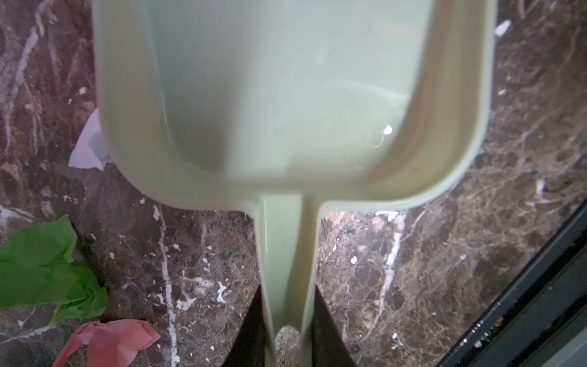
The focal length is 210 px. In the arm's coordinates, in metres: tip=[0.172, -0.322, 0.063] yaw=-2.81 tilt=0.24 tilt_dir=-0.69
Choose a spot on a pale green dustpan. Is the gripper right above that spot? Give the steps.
Pale green dustpan: at (308, 70)
Spot straight below the gripper: (295, 233)
Error right in the picture: about 0.008 m
Error up in the picture: about 0.090 m
Picture right, in the arm's axes = (cos(yaw), sin(yaw)) = (cos(-2.81), sin(-2.81)) = (-0.946, -0.326)
Picture up, in the arm's axes = (-sin(yaw), cos(yaw)) = (0.326, -0.946)
Move = error right * picture right + error up * picture up = 0.008 * (-0.946, -0.326) + 0.090 * (0.326, -0.946) = (0.022, -0.088) m
New position = tip + move = (0.172, -0.322) + (0.022, -0.088) = (0.194, -0.410) m
Length of the move = sqrt(0.022^2 + (-0.088)^2) = 0.091 m
Lined up (within 0.02 m)? 0.091 >= 0.02, so no
